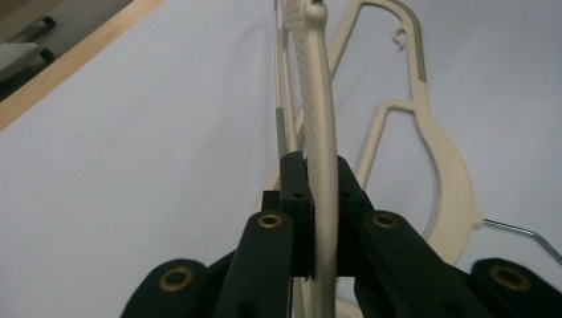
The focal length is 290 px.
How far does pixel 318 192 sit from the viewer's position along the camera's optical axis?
72 mm

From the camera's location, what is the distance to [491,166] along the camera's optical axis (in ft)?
0.604

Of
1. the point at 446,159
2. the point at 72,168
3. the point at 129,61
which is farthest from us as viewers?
the point at 129,61

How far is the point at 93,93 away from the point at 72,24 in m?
1.811

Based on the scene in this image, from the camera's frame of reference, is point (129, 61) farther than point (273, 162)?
Yes

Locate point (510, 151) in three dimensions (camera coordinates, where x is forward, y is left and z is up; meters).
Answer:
(0.186, -0.150, 0.005)

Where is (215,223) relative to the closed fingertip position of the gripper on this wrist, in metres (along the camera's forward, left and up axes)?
(0.090, 0.056, -0.038)

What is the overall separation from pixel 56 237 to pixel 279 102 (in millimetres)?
207

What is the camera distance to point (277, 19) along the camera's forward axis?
30.4cm

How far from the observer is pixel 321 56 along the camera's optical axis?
0.225 feet

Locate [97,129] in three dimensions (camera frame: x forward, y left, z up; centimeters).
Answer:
(27.6, 17.8, 2.9)

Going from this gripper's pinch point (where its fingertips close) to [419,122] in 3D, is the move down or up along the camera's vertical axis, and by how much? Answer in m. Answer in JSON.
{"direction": "up", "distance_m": 0.034}

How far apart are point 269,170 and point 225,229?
0.053 m

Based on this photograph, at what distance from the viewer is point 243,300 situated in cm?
4.8

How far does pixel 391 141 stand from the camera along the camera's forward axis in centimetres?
20.8

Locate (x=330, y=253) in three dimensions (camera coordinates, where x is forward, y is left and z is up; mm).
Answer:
(71, -12, -24)

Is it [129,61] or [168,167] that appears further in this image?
[129,61]

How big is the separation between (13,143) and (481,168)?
0.415 metres

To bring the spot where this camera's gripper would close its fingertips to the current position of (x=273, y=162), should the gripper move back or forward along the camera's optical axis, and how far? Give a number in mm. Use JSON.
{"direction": "forward", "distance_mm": 105}

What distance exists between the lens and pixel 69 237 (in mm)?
221

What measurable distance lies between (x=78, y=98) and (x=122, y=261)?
0.200 metres

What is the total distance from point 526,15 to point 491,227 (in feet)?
0.641

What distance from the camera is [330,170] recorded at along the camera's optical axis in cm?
7.0

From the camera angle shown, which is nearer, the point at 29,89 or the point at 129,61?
the point at 129,61

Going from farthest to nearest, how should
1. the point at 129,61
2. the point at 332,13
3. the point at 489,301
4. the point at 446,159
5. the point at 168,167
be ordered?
1. the point at 129,61
2. the point at 332,13
3. the point at 168,167
4. the point at 446,159
5. the point at 489,301

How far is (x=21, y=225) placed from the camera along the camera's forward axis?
0.236 metres

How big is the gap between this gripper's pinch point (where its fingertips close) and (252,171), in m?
0.109
